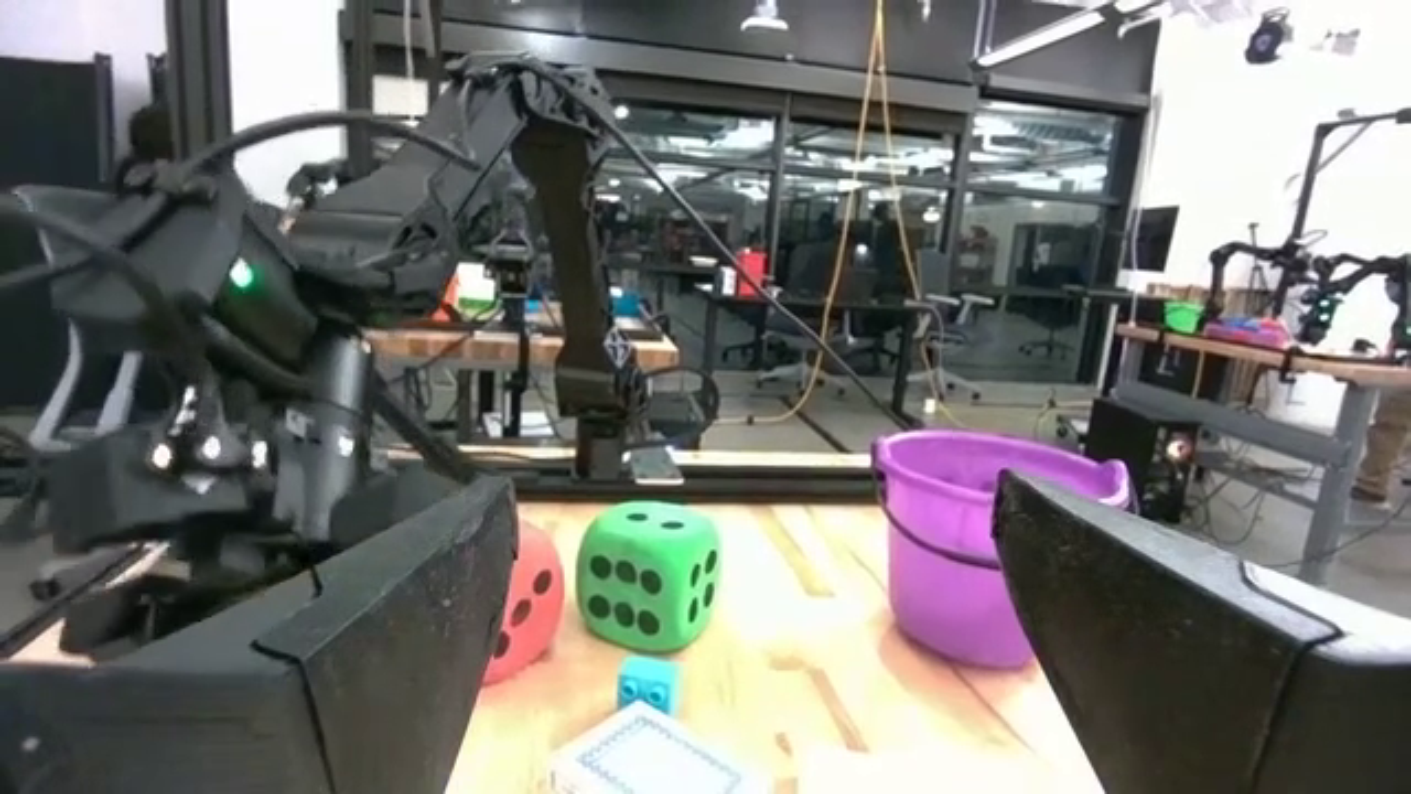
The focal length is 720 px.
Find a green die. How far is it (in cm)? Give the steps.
Position in the image: (649, 552)
Opposite edges: (576, 567), (718, 585)
Size in pixels = √((718 − 576)² + (585 − 567)²) = 143 px
Real size ≈ 9.9 cm
Depth = focal length × real size ÷ size in pixels = 720 × 9.9 ÷ 143 = 49.8 cm
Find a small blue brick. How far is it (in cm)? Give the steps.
Position in the image: (649, 676)
Opposite edges: (618, 680), (677, 688)
Size in pixels = √((677 − 618)² + (688 − 680)²) = 60 px
Real size ≈ 3.3 cm
Depth = focal length × real size ÷ size in pixels = 720 × 3.3 ÷ 60 = 39.6 cm
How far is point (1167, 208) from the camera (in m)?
3.640
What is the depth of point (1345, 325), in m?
3.049
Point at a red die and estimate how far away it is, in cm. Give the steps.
Position in the image: (536, 576)
Opposite edges: (517, 671), (548, 533)
Size in pixels = √((548 − 517)² + (671 − 533)²) = 141 px
Real size ≈ 8.5 cm
Depth = focal length × real size ÷ size in pixels = 720 × 8.5 ÷ 141 = 43.4 cm
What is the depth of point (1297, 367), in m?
2.604
